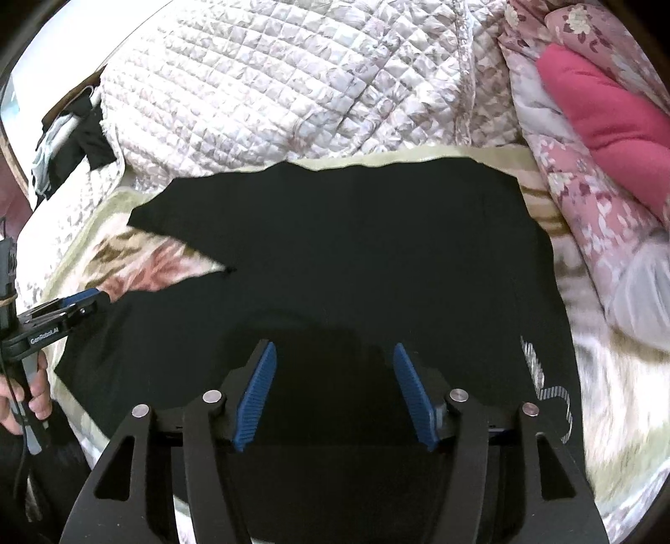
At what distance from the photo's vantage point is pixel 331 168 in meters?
0.306

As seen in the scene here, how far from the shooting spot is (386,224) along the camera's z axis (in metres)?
0.218

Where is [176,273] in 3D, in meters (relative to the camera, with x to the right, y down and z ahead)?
(-0.193, -0.008, 0.277)

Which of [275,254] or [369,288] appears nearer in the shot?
[369,288]

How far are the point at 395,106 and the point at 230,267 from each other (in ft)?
1.081

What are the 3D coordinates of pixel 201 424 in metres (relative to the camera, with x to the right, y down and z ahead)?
(-0.039, 0.043, 0.061)

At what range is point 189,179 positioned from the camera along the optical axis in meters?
0.385

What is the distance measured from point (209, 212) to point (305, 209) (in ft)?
0.470

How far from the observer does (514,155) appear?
0.924ft

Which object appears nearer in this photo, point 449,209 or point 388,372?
point 388,372

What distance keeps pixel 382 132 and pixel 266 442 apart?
41.0cm

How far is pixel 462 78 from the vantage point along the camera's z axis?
0.814 ft

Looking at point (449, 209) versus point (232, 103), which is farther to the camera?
point (232, 103)

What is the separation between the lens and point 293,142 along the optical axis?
377 millimetres

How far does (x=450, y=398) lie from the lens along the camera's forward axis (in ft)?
0.239

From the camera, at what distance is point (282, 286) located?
0.673 feet

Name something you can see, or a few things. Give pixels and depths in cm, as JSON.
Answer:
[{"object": "black pants", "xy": [356, 250], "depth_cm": 21.1}]

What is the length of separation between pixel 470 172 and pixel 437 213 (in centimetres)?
7.7
